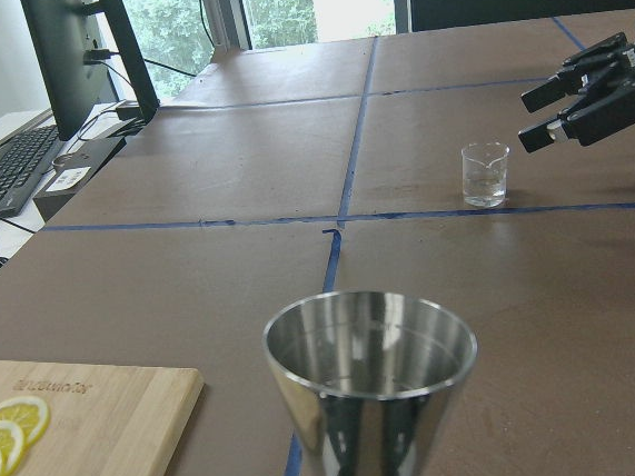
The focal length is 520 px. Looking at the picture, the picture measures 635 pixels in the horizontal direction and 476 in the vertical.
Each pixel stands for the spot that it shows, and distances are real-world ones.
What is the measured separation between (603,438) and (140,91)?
1.018 metres

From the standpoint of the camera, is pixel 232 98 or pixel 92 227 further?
pixel 232 98

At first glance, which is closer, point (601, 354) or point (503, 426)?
point (503, 426)

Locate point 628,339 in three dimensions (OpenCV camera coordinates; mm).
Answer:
(239, 78, 394)

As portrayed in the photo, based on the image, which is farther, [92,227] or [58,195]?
[58,195]

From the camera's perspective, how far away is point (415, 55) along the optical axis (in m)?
1.076

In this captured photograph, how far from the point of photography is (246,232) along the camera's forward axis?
1.973 ft

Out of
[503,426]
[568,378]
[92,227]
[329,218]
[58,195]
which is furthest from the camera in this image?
[58,195]

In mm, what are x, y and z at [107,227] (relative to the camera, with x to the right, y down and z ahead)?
(-268, -13, 662)

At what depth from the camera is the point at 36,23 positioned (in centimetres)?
76.1

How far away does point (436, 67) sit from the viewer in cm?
98.9

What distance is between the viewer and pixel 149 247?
0.607m

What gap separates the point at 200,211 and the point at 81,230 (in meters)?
0.154

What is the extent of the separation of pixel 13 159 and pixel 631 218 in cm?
117.5

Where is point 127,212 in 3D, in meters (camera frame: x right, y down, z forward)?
(-0.250, -0.033, 0.684)

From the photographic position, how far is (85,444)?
1.204 ft

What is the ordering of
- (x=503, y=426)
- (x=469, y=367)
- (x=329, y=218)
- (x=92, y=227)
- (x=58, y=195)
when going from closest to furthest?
(x=469, y=367) → (x=503, y=426) → (x=329, y=218) → (x=92, y=227) → (x=58, y=195)

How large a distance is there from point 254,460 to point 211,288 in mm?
206

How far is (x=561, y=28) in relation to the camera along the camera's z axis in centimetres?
108.2

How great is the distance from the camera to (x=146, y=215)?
0.671 meters

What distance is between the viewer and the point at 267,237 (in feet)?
1.929

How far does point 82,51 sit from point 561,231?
2.878 ft

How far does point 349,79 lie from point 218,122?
0.277 m
